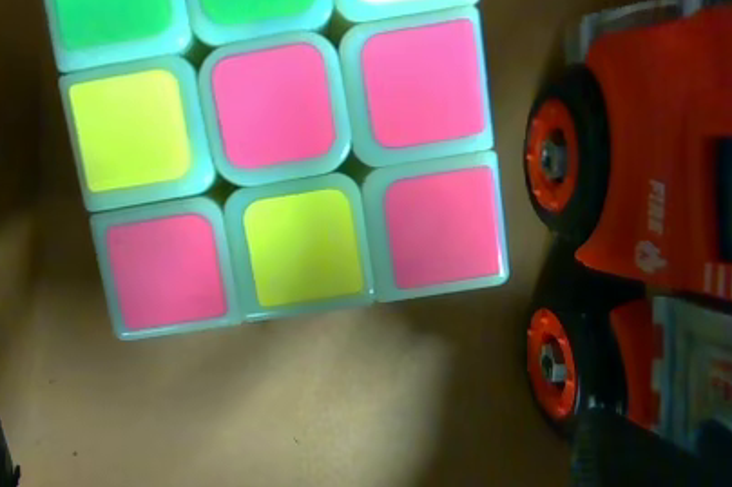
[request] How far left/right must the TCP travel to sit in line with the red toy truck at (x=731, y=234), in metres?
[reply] right by 0.070 metres
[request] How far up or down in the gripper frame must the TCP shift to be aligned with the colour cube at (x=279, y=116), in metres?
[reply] up by 0.051 metres
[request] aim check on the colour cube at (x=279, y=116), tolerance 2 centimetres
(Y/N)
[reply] N
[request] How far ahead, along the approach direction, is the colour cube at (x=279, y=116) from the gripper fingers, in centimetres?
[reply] 1.1 centimetres
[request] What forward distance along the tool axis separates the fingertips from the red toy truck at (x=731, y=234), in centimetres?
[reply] 1.3 centimetres
